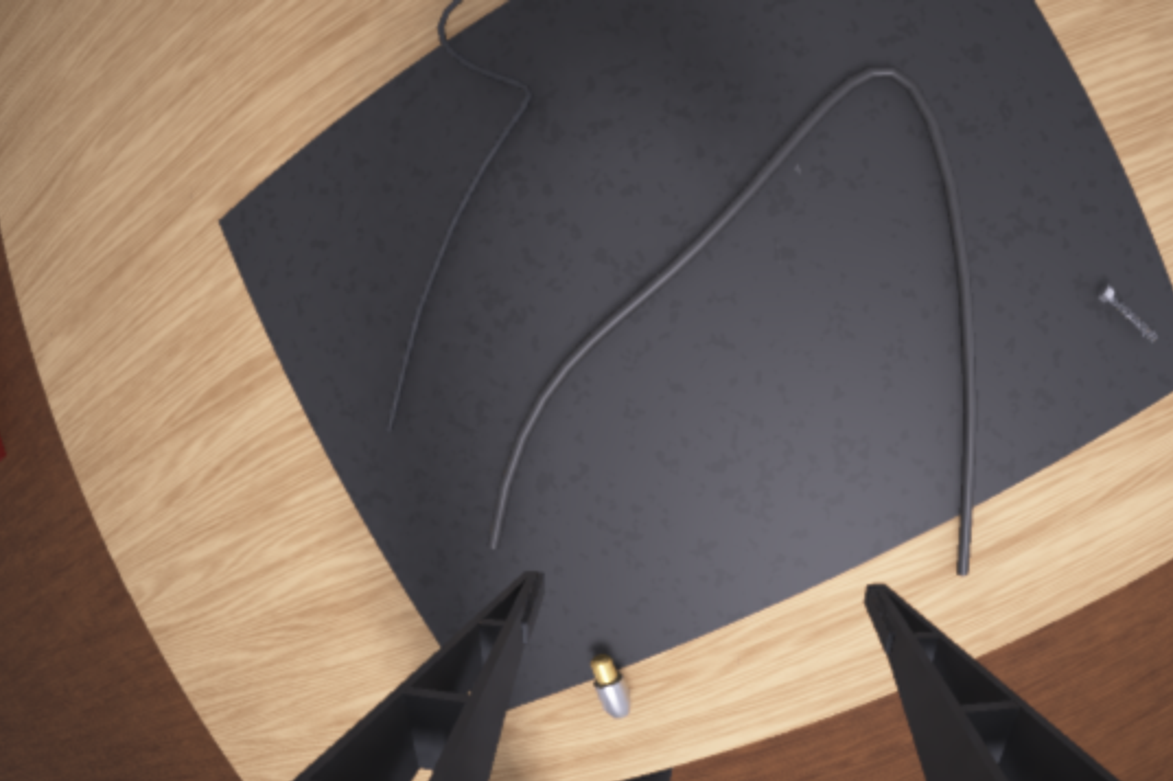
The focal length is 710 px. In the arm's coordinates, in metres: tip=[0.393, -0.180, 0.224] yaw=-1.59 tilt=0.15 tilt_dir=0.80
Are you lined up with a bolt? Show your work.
Bolt: pixel (1125, 311)
Where the gripper would land: (735, 406)
Error right in the image ≈ 0.188 m
Error up in the image ≈ 0.060 m
Image right, in the arm's axes = (cos(yaw), sin(yaw)) = (cos(-1.59), sin(-1.59)) = (-0.019, -1.000)
Image up, in the arm's axes = (-sin(yaw), cos(yaw)) = (1.000, -0.019)
Move = error right * image right + error up * image up = 0.188 * (-0.019, -1.000) + 0.060 * (1.000, -0.019) = (0.056, -0.189) m
Goal = tip + move = (0.393, -0.180) + (0.056, -0.189) = (0.449, -0.369) m
Distance to move = sqrt(0.056^2 + (-0.189)^2) = 0.197 m
Lined up (within 0.02 m)? 0.197 >= 0.02, so no
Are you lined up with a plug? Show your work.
Plug: pixel (611, 688)
Where the gripper would land: (735, 406)
Error right in the image ≈ -0.051 m
Error up in the image ≈ -0.148 m
Image right, in the arm's axes = (cos(yaw), sin(yaw)) = (cos(-1.59), sin(-1.59)) = (-0.019, -1.000)
Image up, in the arm's axes = (-sin(yaw), cos(yaw)) = (1.000, -0.019)
Move = error right * image right + error up * image up = -0.051 * (-0.019, -1.000) + (-0.148) * (1.000, -0.019) = (-0.147, 0.054) m
Goal = tip + move = (0.393, -0.180) + (-0.147, 0.054) = (0.246, -0.126) m
Distance to move = sqrt((-0.147)^2 + 0.054^2) = 0.157 m
Lined up (within 0.02 m)? 0.157 >= 0.02, so no
